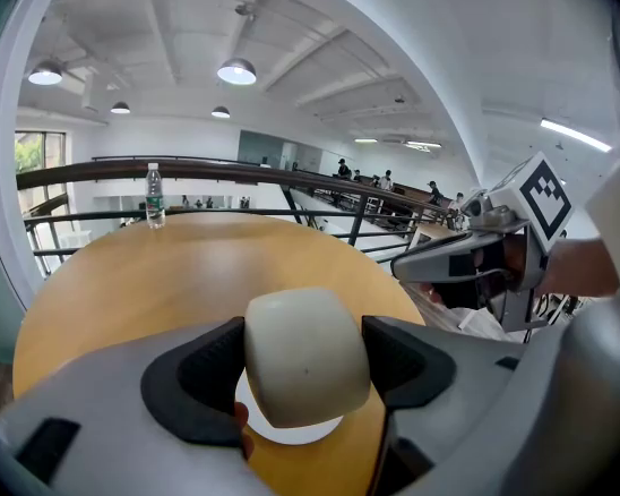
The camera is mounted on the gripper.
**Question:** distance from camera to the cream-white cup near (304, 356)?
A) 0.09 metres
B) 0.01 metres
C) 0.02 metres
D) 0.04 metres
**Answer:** A

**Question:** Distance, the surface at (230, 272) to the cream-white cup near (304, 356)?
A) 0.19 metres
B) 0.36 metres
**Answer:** B

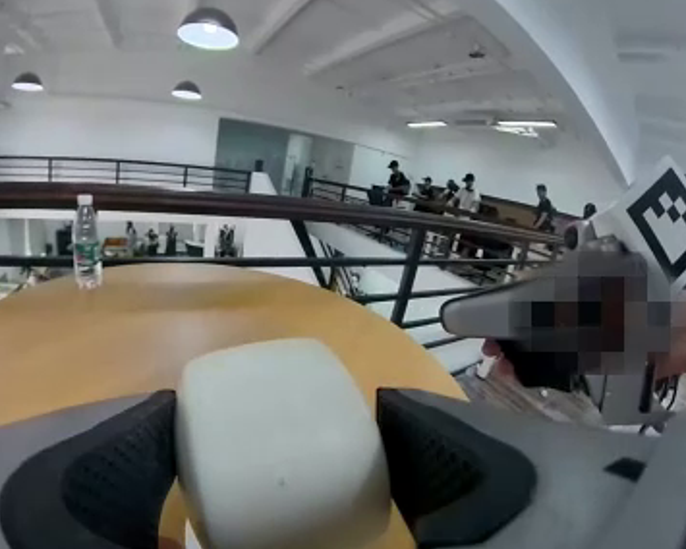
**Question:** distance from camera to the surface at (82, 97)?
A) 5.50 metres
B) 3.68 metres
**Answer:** B

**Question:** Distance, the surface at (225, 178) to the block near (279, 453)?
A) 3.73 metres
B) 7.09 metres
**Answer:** B

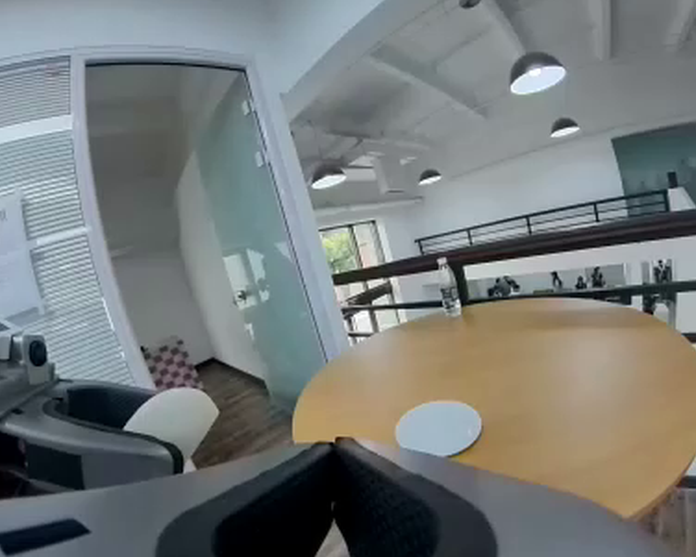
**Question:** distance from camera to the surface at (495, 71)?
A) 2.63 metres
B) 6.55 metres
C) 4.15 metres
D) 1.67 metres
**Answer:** C

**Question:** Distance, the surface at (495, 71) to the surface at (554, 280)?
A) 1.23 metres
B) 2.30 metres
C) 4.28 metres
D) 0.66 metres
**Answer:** C

